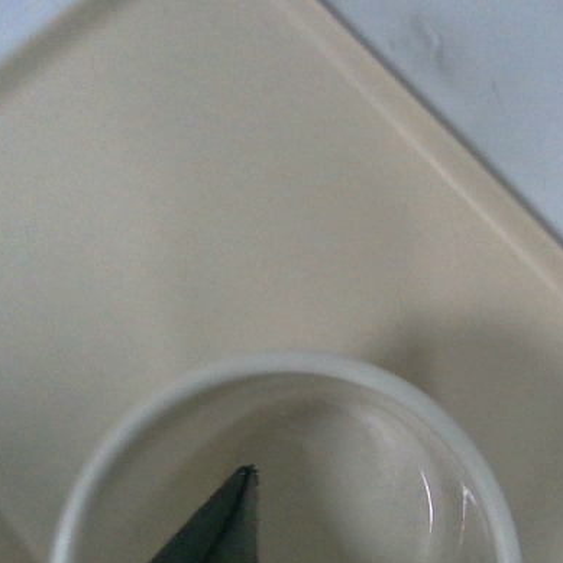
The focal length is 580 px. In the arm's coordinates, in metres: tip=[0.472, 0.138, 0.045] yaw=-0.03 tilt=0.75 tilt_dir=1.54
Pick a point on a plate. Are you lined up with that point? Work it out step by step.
Plate: pixel (174, 206)
Where the gripper would land if lowered vertically: (379, 473)
Gap right in the picture: about -0.082 m
Gap up in the picture: about 0.102 m
Picture right, in the arm's axes = (cos(yaw), sin(yaw)) = (cos(-0.03), sin(-0.03)) = (1.000, -0.030)
Picture up, in the arm's axes = (-sin(yaw), cos(yaw)) = (0.030, 1.000)
Move = gap right * picture right + gap up * picture up = -0.082 * (1.000, -0.030) + 0.102 * (0.030, 1.000) = (-0.079, 0.104) m
Goal = tip + move = (0.472, 0.138) + (-0.079, 0.104) = (0.393, 0.242) m
Distance to move = sqrt((-0.079)^2 + 0.104^2) = 0.131 m
Lined up (within 0.02 m)? 0.131 >= 0.02, so no
